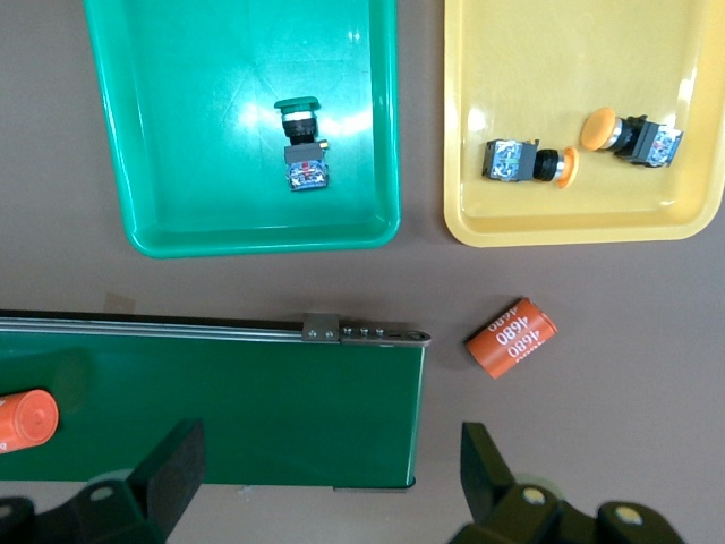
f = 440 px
(1) Where should a text box go to avoid covering the green tray at (195,73), left or right?
Solution: right
(2) Does dragging the green tray at (195,73) leftward take it away from the middle of the image?
Solution: yes
